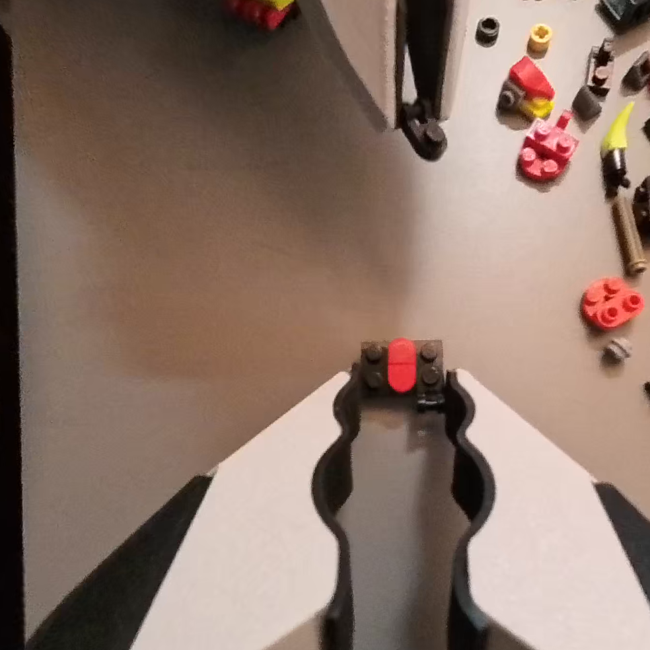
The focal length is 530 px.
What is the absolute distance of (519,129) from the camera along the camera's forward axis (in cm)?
18.7

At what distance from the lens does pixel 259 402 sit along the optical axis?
164 mm

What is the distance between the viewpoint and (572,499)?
80mm

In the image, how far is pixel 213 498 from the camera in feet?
0.292

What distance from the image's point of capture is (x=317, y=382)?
16.4cm

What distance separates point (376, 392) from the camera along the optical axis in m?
0.155

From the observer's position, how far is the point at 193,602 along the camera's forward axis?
0.069m

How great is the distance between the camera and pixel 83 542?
0.508 ft

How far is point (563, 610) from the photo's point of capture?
6.1 cm
